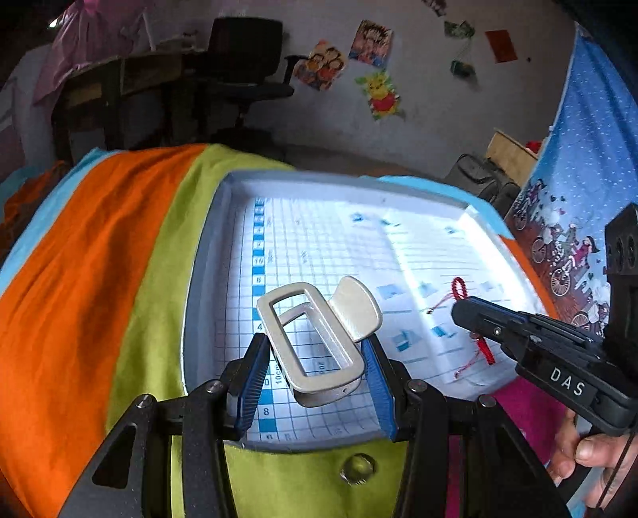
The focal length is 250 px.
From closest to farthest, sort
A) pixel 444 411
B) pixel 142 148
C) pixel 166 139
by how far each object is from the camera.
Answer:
pixel 444 411
pixel 142 148
pixel 166 139

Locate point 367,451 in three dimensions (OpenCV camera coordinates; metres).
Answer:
(0.034, 0.114, 0.129)

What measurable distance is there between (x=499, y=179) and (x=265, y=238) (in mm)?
1219

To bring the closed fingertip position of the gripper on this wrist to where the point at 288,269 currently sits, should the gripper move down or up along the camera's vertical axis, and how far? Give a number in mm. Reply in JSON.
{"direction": "up", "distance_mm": 42}

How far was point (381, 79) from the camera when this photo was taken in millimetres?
1332

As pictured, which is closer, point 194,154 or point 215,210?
point 215,210

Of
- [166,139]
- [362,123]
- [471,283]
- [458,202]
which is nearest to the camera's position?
[471,283]

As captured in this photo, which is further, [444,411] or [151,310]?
[151,310]

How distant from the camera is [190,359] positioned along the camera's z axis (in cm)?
11.7

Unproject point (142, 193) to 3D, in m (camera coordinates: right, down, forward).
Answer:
(-0.216, -0.106, 0.239)

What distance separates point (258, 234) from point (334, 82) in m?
1.796

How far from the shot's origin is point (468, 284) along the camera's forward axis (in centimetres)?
24.3

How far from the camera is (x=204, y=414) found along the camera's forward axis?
61 mm

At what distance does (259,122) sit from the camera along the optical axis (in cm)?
156.2

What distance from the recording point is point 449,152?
1.794m

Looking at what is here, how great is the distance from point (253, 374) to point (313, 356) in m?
0.075

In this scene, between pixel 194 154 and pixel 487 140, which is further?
pixel 487 140

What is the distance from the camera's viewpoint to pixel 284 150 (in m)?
1.637

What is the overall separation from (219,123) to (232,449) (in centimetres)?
194.7

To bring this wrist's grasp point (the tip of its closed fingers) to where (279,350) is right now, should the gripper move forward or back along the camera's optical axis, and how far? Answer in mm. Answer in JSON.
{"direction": "back", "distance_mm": 26}

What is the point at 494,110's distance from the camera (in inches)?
55.02

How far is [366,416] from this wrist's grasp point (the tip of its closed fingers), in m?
0.065

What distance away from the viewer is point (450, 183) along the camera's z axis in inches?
44.02

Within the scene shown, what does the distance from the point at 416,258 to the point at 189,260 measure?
0.750 ft

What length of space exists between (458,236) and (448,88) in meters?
2.009

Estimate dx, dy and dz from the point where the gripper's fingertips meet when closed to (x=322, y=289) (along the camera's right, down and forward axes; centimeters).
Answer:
(0.6, -2.5, 6.7)

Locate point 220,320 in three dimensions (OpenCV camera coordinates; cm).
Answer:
(-6.6, 3.0, 16.2)
